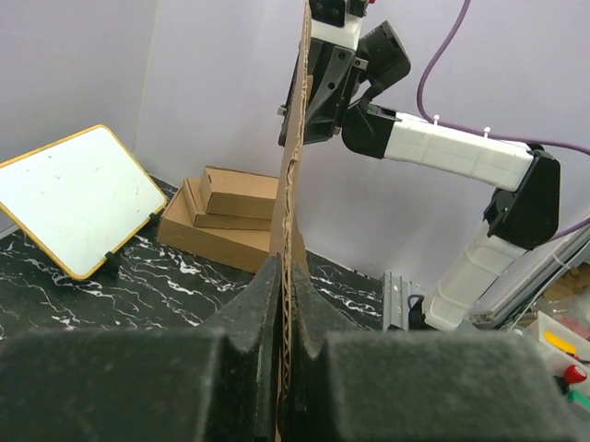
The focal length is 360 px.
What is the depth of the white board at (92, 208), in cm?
59.5
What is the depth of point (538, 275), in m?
0.808
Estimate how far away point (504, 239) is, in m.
0.491
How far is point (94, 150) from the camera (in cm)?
70.1
